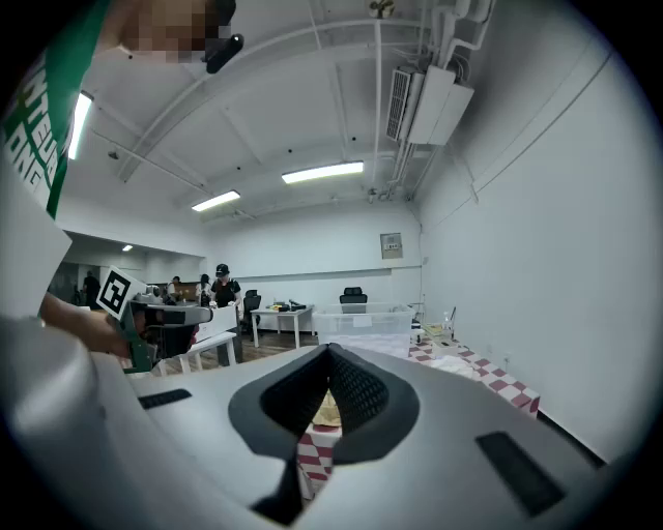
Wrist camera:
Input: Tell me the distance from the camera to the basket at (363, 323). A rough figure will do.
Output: The basket at (363, 323) sits 0.9 metres from the camera.
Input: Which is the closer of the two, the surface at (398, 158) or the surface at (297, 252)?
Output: When the surface at (398, 158) and the surface at (297, 252) are compared by distance to the camera, the closer is the surface at (398, 158).
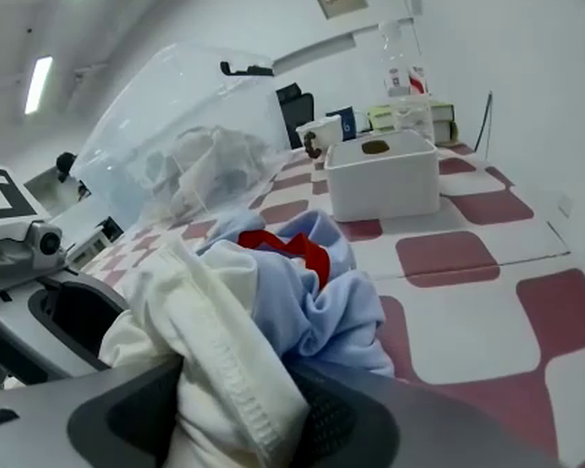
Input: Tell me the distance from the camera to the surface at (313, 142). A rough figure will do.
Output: The surface at (313, 142) sits 0.4 metres from the camera.
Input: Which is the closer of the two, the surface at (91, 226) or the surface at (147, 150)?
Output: When the surface at (91, 226) and the surface at (147, 150) are compared by distance to the camera, the closer is the surface at (147, 150).
